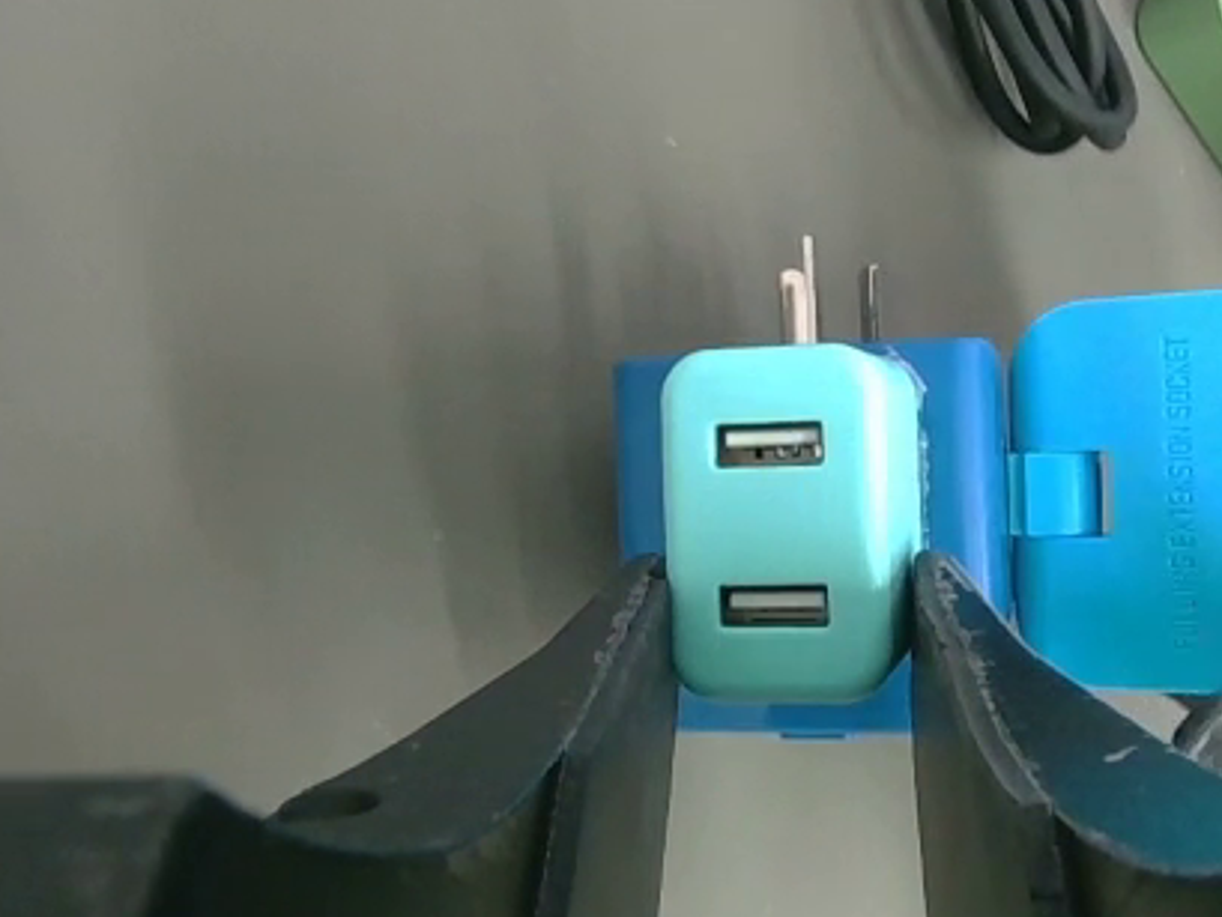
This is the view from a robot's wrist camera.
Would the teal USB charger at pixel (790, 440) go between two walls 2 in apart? yes
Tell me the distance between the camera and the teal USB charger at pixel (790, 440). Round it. about 5 in
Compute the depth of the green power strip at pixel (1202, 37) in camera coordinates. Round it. about 14 in
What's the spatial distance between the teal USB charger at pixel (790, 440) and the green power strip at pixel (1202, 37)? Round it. about 12 in
